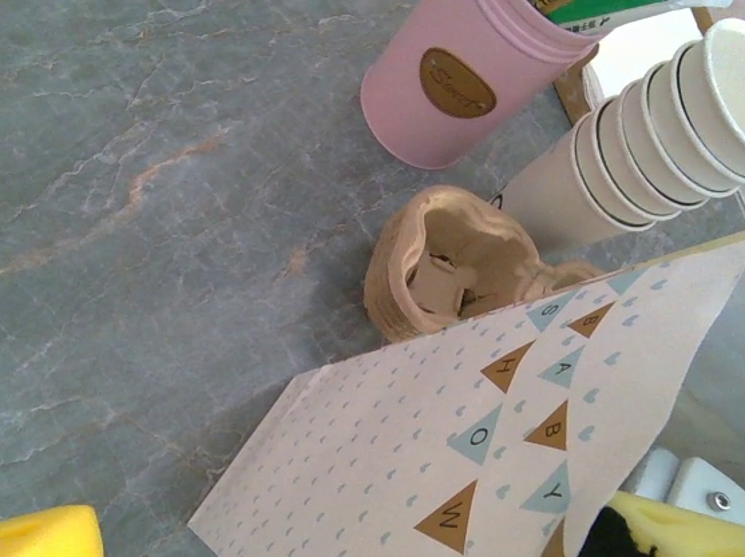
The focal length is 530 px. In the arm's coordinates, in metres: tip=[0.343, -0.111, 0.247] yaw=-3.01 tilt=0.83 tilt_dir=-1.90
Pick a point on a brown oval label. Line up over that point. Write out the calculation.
Brown oval label: pixel (454, 87)
Going straight down, the gripper lands at: (162, 485)
Error right in the picture ~ 0.155 m
Error up in the picture ~ 0.249 m
Picture right, in the arm's axes = (cos(yaw), sin(yaw)) = (cos(-3.01), sin(-3.01)) = (-0.991, -0.131)
Picture up, in the arm's axes = (-sin(yaw), cos(yaw)) = (0.131, -0.991)
Move = error right * picture right + error up * picture up = 0.155 * (-0.991, -0.131) + 0.249 * (0.131, -0.991) = (-0.121, -0.267) m
Goal = tip + move = (0.343, -0.111) + (-0.121, -0.267) = (0.222, -0.378) m
Length of the move = sqrt((-0.121)**2 + (-0.267)**2) = 0.293 m
Lined up to begin with (within 0.02 m)? 0.293 >= 0.02, so no
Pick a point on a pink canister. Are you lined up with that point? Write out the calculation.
Pink canister: pixel (464, 63)
Going straight down, the gripper lands at: (162, 485)
Error right in the picture ~ 0.150 m
Error up in the picture ~ 0.251 m
Picture right, in the arm's axes = (cos(yaw), sin(yaw)) = (cos(-3.01), sin(-3.01)) = (-0.991, -0.131)
Picture up, in the arm's axes = (-sin(yaw), cos(yaw)) = (0.131, -0.991)
Move = error right * picture right + error up * picture up = 0.150 * (-0.991, -0.131) + 0.251 * (0.131, -0.991) = (-0.116, -0.268) m
Goal = tip + move = (0.343, -0.111) + (-0.116, -0.268) = (0.227, -0.379) m
Length of the move = sqrt((-0.116)**2 + (-0.268)**2) = 0.292 m
Lined up (within 0.02 m)? 0.292 >= 0.02, so no
